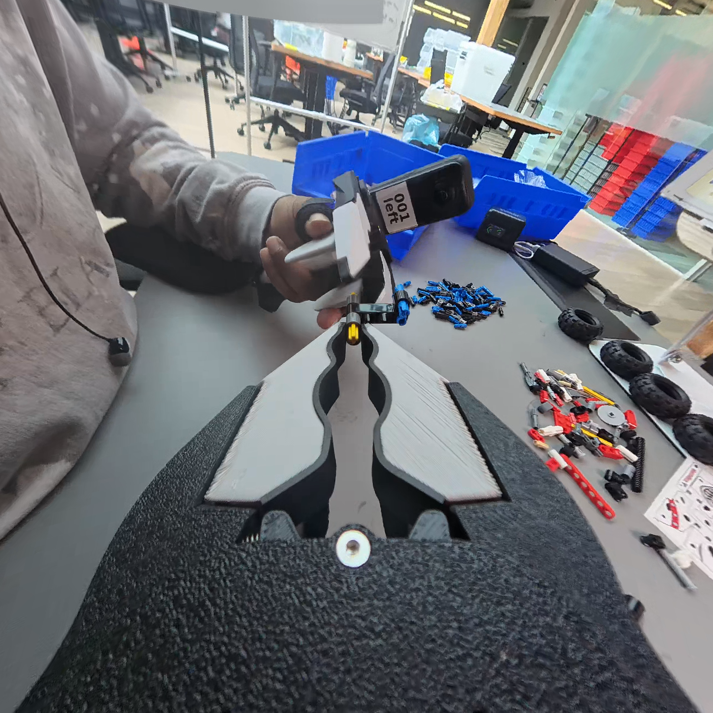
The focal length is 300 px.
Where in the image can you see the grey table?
[443,366]

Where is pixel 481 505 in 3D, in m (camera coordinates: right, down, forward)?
(0.026, 0.031, 0.063)

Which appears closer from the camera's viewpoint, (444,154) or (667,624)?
(667,624)

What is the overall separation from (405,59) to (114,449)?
6.89m

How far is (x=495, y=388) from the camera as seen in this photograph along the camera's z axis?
32.2 centimetres

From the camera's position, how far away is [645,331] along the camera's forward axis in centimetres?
49.2

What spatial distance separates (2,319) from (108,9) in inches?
193.76

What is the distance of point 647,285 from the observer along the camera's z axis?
2.66 metres

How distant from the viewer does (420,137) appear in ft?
8.71

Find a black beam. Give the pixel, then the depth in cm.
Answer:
(374,308), 15.2 cm

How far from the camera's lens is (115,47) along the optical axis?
3.19 m

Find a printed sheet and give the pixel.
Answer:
(686, 501)

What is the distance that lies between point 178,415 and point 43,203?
16.2 cm

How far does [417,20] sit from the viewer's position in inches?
195.24

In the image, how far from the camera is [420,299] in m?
0.41

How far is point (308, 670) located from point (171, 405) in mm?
236

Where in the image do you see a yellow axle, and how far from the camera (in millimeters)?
(351,335), 138 millimeters

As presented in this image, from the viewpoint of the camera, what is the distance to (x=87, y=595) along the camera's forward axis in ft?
0.45

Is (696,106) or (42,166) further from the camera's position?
(696,106)

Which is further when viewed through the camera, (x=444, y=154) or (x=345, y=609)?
(x=444, y=154)

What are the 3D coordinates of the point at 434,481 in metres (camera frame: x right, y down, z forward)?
(0.017, 0.028, 0.067)
